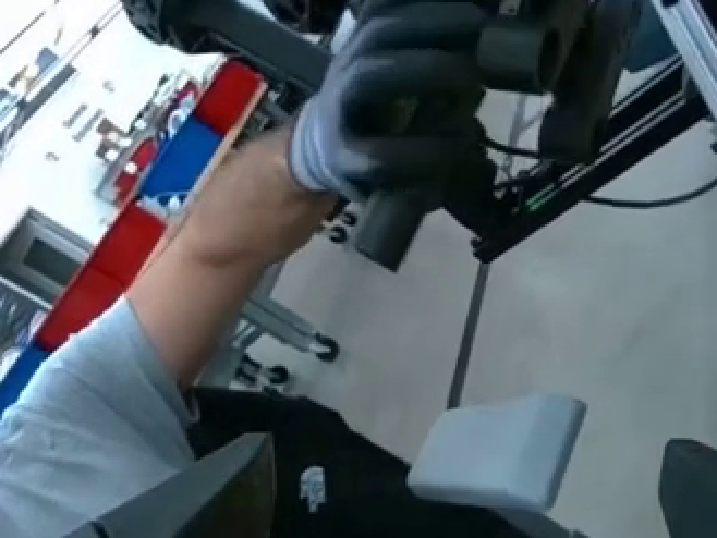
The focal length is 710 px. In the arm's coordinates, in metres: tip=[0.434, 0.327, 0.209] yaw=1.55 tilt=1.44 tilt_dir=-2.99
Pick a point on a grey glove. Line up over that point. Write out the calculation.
Grey glove: at (386, 131)
Spot straight below the gripper: right of the image
Error right in the image ~ -0.022 m
Error up in the image ~ 0.217 m
Image right, in the arm's axes = (cos(yaw), sin(yaw)) = (cos(1.55), sin(1.55)) = (0.021, 1.000)
Image up, in the arm's axes = (-sin(yaw), cos(yaw)) = (-1.000, 0.021)
Move = error right * image right + error up * image up = -0.022 * (0.021, 1.000) + 0.217 * (-1.000, 0.021) = (-0.217, -0.017) m
New position = tip + move = (0.434, 0.327) + (-0.217, -0.017) = (0.217, 0.310) m
Distance to move = sqrt((-0.217)**2 + (-0.017)**2) = 0.218 m
Lined up already (within 0.02 m)? 0.218 >= 0.02, so no
